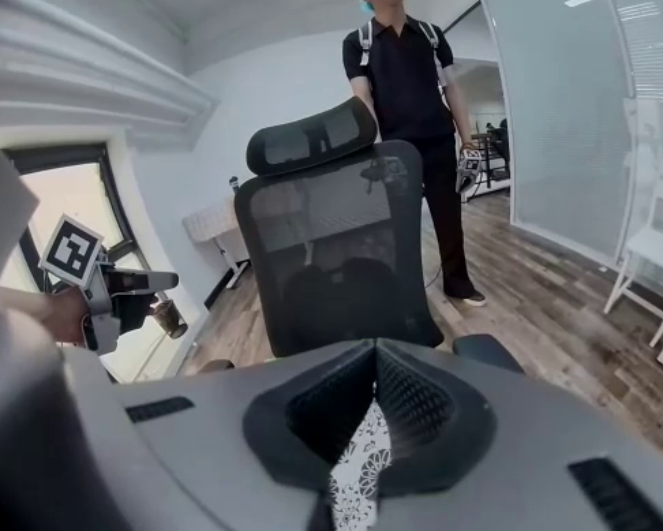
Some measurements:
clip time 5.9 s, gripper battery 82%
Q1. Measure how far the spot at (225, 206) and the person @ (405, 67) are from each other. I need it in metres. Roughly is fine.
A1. About 1.78 m.

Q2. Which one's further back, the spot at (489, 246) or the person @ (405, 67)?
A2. The spot at (489, 246).

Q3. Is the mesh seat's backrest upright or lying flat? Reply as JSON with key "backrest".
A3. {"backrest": "upright"}

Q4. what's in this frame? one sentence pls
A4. A wide-angle indoor view over a grey gripper shows a black mesh chair, a standing person in dark clothes, and at left a hand with a device carrying a black-and-white square marker.

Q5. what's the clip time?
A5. 5.9 s

